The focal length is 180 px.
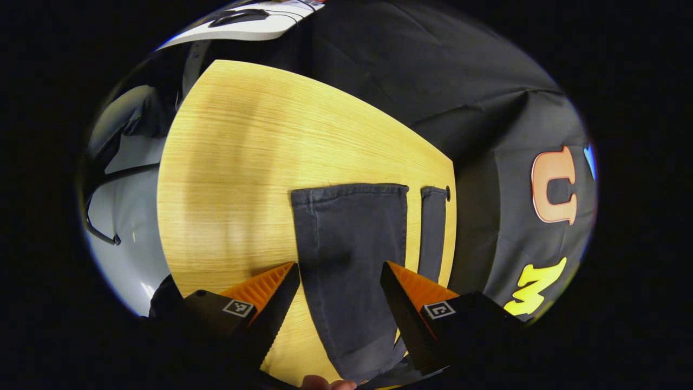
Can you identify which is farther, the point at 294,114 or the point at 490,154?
the point at 490,154

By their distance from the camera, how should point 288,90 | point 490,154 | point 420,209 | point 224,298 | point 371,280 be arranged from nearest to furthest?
point 224,298, point 288,90, point 371,280, point 420,209, point 490,154

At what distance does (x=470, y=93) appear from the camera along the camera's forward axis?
440mm

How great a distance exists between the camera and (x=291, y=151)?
149mm

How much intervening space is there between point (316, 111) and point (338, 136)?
4.2 cm

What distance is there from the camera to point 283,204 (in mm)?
142

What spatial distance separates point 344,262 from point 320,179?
10.6cm

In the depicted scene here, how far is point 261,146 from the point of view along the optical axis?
0.422 ft

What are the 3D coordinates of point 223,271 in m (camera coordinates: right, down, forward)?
(-0.095, 0.066, 0.099)

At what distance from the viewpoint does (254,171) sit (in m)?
0.125

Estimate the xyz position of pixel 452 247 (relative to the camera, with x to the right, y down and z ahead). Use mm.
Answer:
(410, 217, 547)

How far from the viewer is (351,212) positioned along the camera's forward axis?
19.2cm

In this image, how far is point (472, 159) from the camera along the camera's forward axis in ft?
1.788

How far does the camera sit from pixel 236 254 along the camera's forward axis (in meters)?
0.110

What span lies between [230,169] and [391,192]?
210 millimetres

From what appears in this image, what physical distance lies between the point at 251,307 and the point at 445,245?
55.9 centimetres

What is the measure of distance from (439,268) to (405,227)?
0.943 ft

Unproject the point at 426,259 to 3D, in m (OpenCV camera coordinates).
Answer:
(0.189, 0.162, 0.347)

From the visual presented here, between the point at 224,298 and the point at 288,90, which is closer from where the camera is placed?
the point at 224,298

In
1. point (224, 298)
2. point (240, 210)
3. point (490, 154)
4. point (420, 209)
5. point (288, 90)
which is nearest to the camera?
point (224, 298)

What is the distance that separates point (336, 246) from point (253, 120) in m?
0.162

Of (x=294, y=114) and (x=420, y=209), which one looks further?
(x=420, y=209)

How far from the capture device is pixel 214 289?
0.089 m
